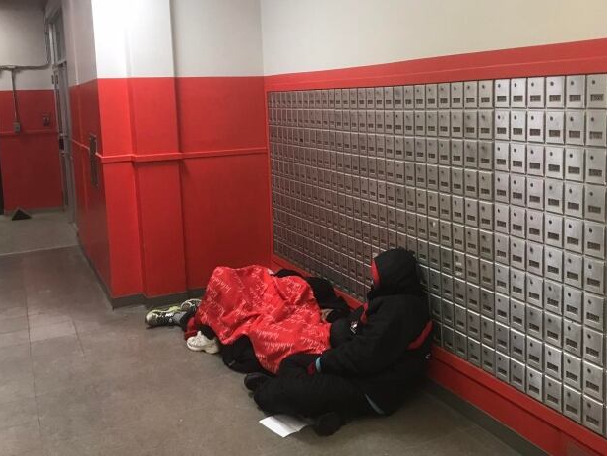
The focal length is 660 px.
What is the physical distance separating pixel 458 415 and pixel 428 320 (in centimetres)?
41

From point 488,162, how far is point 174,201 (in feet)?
8.02

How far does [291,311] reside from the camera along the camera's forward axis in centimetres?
355

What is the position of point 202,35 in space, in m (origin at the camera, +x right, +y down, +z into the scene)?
(-0.65, -1.24, 4.30)

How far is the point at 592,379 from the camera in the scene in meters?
2.06

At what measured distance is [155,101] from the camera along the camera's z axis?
13.7 feet

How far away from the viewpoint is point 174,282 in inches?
174

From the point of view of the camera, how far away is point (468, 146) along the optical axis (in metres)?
2.51

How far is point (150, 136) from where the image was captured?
4.19 meters

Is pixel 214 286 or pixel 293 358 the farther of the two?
pixel 214 286

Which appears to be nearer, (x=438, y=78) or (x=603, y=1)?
(x=603, y=1)

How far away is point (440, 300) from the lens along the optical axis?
2797 millimetres

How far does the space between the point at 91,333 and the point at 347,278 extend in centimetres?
156

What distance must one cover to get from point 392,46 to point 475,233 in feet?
3.29

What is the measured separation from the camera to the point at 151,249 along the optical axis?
4325mm

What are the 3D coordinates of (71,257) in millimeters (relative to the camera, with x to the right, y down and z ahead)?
(-2001, 255, 5816)

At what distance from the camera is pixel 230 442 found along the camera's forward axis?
8.72ft

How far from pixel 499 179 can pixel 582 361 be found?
0.69 metres

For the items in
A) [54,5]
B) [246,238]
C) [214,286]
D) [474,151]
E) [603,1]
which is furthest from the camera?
[54,5]

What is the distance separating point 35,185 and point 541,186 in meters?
7.21

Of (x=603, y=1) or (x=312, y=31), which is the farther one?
(x=312, y=31)

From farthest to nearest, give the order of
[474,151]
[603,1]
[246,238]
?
[246,238] → [474,151] → [603,1]

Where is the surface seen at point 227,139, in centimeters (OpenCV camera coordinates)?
(-51, -59, 447)
